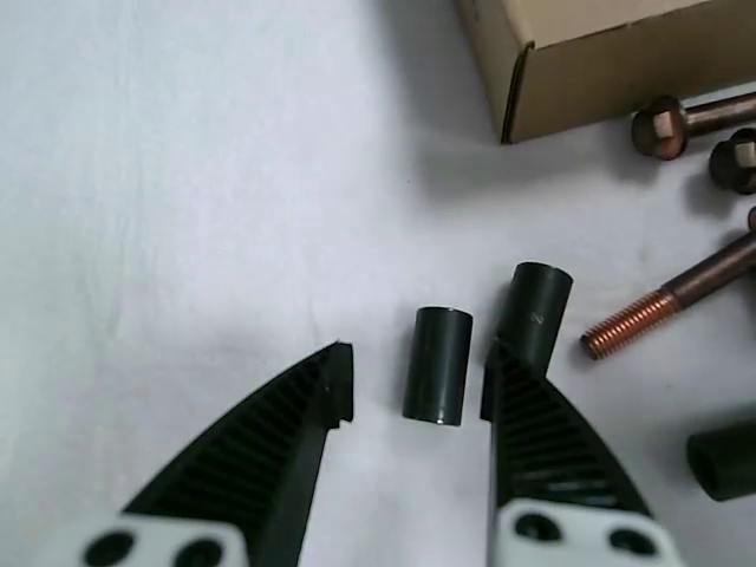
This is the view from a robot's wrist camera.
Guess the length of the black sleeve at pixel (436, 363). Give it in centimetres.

approximately 3.3 cm

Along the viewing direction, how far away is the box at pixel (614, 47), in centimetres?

approximately 14.7 cm

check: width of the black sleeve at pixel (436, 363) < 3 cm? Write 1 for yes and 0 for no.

1

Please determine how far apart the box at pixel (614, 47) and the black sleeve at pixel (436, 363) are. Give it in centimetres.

approximately 10.0 cm

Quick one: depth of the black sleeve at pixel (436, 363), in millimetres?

approximately 156 mm

